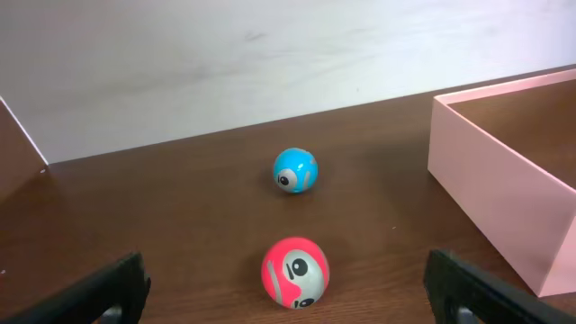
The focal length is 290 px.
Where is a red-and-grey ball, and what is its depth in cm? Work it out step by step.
Location: (294, 271)
Opposite edges: (261, 273), (328, 273)
Size in the image = 328 - 261 = 67 px
Actual size ≈ 5.6 cm
Distance from the camera = focal length · actual size / size in the image = 290 · 5.6 / 67 = 24.2 cm
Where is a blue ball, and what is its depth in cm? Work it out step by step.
Location: (294, 165)
Opposite edges: (275, 160), (315, 180)
Size in the image = √((315 - 275)² + (180 - 160)²) = 45 px
Actual size ≈ 5.8 cm
Distance from the camera = focal length · actual size / size in the image = 290 · 5.8 / 45 = 37.4 cm
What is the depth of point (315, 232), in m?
0.33
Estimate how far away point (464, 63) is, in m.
0.58
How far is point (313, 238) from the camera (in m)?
0.32
